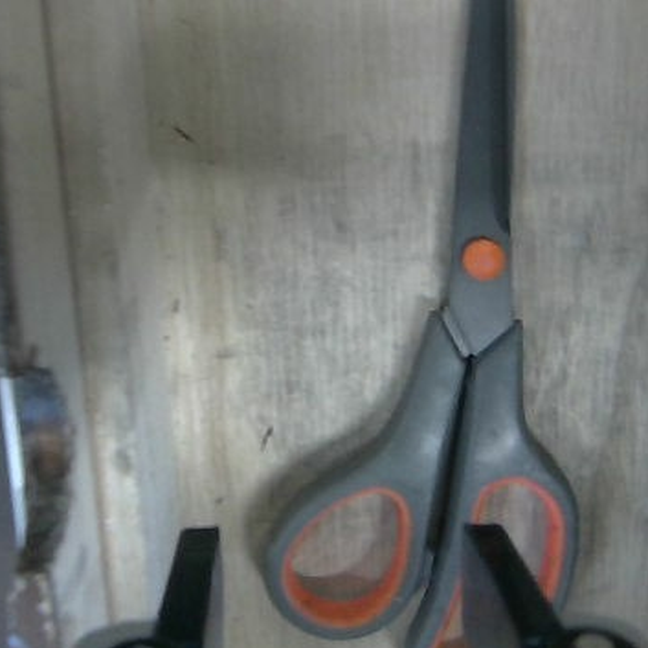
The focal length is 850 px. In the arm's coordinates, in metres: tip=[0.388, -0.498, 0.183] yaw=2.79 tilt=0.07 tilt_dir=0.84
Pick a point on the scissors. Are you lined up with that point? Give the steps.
Scissors: at (369, 536)
Spot straight below the gripper: (331, 443)
Error right in the image ≈ 0.010 m
Error up in the image ≈ -0.026 m
Image right, in the arm's axes = (cos(yaw), sin(yaw)) = (cos(2.79), sin(2.79)) = (-0.939, 0.344)
Image up, in the arm's axes = (-sin(yaw), cos(yaw)) = (-0.344, -0.939)
Move = error right · image right + error up · image up = 0.010 · (-0.939, 0.344) + (-0.026) · (-0.344, -0.939) = (0.000, 0.028) m
New position = tip + move = (0.388, -0.498) + (0.000, 0.028) = (0.388, -0.470) m
Length of the move = √(0.000² + 0.028²) = 0.028 m
Lined up (within 0.02 m)? 0.028 ≥ 0.02, so no
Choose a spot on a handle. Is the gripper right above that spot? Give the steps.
Handle: at (507, 481)
Spot straight below the gripper: (331, 443)
Error right in the image ≈ 0.045 m
Error up in the image ≈ -0.008 m
Image right, in the arm's axes = (cos(yaw), sin(yaw)) = (cos(2.79), sin(2.79)) = (-0.939, 0.344)
Image up, in the arm's axes = (-sin(yaw), cos(yaw)) = (-0.344, -0.939)
Move = error right · image right + error up · image up = 0.045 · (-0.939, 0.344) + (-0.008) · (-0.344, -0.939) = (-0.040, 0.023) m
New position = tip + move = (0.388, -0.498) + (-0.040, 0.023) = (0.348, -0.475) m
Length of the move = √((-0.040)² + 0.023²) = 0.046 m
Lined up (within 0.02 m)? 0.046 ≥ 0.02, so no
